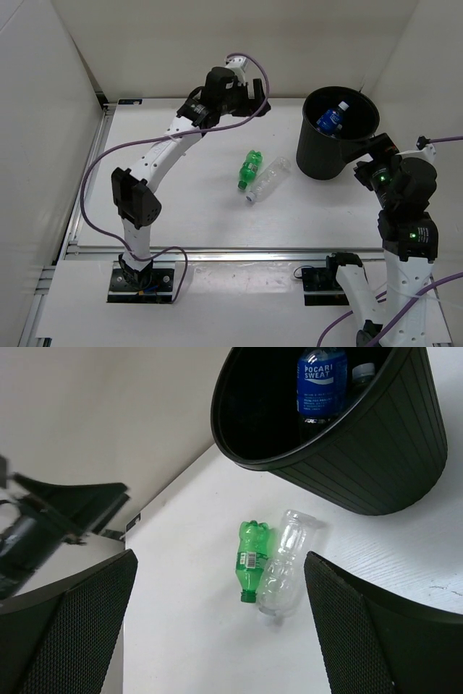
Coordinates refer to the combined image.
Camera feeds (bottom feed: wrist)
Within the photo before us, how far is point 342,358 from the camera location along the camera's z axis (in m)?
0.347

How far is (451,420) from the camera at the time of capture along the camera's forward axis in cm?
41.0

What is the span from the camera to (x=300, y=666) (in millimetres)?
474

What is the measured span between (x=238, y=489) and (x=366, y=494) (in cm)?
38.1

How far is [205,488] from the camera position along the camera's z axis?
80.8 cm

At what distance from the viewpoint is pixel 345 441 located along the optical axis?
0.824 feet

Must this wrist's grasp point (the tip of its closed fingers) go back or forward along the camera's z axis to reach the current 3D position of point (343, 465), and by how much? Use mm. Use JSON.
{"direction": "forward", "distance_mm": 138}

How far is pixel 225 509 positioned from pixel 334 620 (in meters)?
0.626

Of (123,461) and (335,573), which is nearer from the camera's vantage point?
(335,573)

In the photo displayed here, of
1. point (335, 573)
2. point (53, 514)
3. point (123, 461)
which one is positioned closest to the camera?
point (335, 573)

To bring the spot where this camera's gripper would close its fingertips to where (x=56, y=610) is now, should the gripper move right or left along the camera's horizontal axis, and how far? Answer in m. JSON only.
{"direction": "left", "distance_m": 0.046}

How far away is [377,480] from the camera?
330mm

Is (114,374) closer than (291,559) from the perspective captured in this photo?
No

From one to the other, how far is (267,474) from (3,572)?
504 mm

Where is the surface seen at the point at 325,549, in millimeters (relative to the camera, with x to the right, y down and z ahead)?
(165, 43, 500)

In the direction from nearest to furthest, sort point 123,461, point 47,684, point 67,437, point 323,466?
point 47,684 < point 323,466 < point 67,437 < point 123,461

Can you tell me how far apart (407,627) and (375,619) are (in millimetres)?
14

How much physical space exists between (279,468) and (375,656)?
0.223m

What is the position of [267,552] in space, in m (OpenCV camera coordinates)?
(0.074, 0.055, 0.578)

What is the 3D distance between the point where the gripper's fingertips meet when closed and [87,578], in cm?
6.6

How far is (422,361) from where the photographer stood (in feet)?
0.801

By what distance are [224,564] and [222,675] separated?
0.781 feet

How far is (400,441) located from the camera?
0.285 meters

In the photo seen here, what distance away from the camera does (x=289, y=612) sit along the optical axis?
20.37 inches

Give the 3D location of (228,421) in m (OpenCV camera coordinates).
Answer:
(-0.004, -0.136, 0.374)

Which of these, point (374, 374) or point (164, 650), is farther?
point (164, 650)

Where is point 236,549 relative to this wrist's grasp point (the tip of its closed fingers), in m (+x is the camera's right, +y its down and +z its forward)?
(0.017, 0.039, 0.507)
